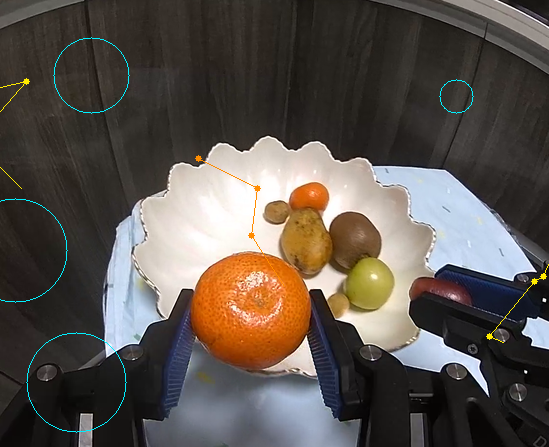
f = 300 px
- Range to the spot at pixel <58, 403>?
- 5.1 cm.
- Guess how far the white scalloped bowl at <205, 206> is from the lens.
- 32.2 cm.
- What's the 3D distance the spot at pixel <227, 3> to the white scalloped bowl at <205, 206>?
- 34.9 cm.
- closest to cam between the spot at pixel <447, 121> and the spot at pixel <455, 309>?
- The spot at pixel <455, 309>.
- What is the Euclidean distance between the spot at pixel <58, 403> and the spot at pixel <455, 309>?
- 14.2 cm.
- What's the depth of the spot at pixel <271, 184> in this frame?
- 36.7 cm.
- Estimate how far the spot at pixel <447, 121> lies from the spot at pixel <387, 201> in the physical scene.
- 29.3 cm.
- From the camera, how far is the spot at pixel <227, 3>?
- 38.9 cm.
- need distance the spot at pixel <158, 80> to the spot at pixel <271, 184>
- 23.1 cm.
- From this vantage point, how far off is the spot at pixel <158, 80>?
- 37.7 cm.
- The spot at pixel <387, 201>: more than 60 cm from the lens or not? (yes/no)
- No.
